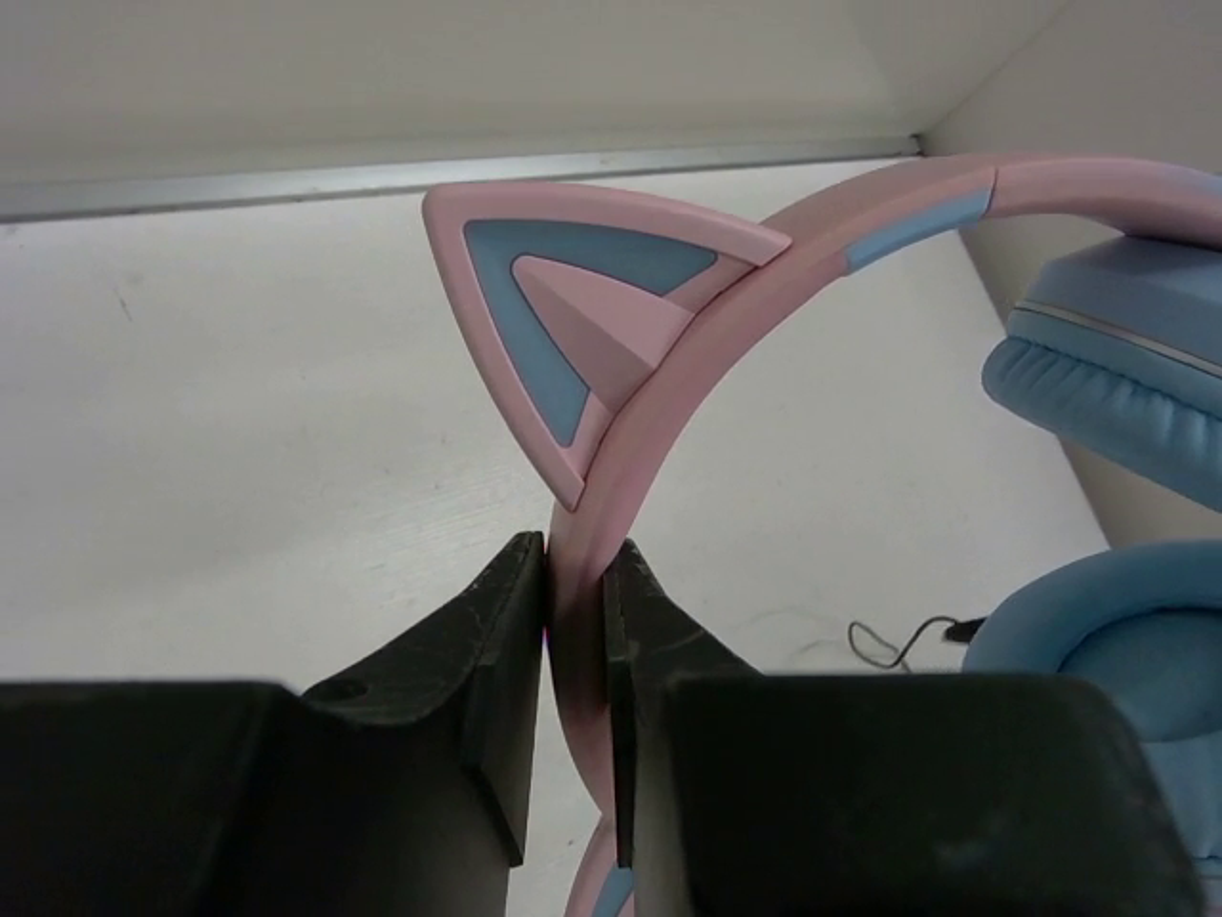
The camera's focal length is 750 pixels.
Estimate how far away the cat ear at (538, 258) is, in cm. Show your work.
Physical size ≈ 4.0 cm
Edge pixels: (449, 186), (662, 360)
Apparent size = √((662 − 449)² + (360 − 186)²) = 275 px
Depth = focal length × physical size / apparent size = 750 × 4.0 / 275 = 10.9 cm
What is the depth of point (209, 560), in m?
0.45
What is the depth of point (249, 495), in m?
0.47
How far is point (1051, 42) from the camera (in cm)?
74.7
